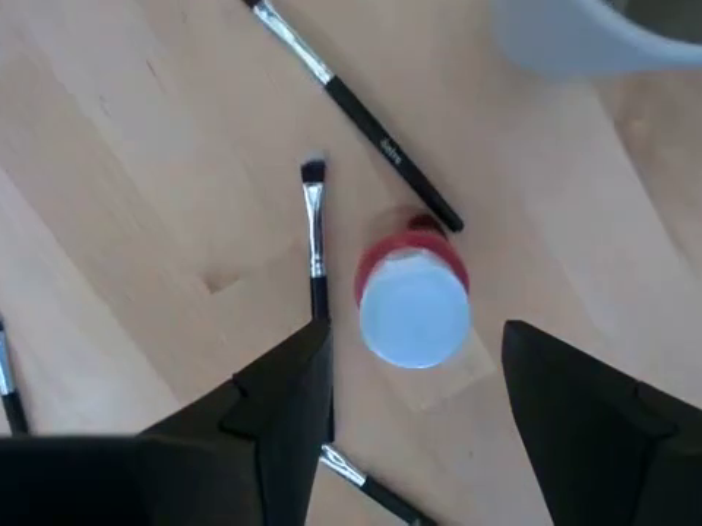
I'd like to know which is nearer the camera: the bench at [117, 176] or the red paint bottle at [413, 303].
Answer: The red paint bottle
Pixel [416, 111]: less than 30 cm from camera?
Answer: Yes
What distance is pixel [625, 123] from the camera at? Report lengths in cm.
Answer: Approx. 18.9 cm
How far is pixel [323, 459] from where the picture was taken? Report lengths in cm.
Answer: Approx. 23.1 cm
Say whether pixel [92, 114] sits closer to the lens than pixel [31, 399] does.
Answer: Yes
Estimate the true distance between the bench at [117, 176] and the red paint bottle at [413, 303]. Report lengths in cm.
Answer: Approx. 16.4 cm
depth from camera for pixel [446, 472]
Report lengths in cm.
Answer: Approx. 23.2 cm
